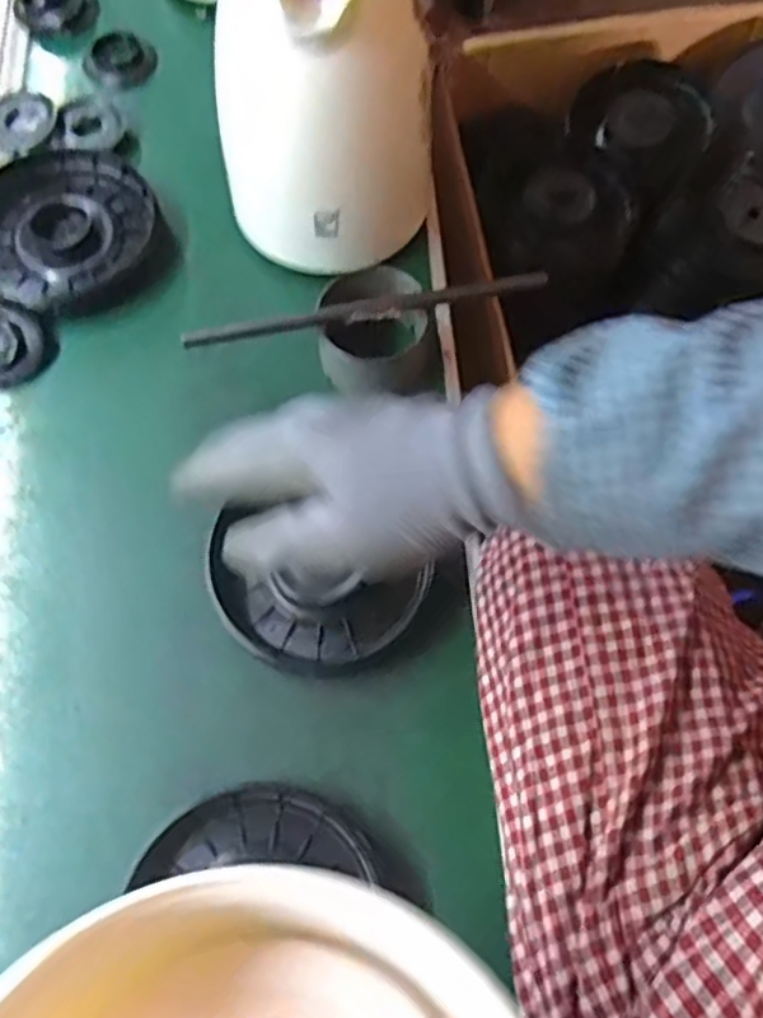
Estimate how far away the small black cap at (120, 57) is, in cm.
64.7
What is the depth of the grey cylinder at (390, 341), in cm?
52.5
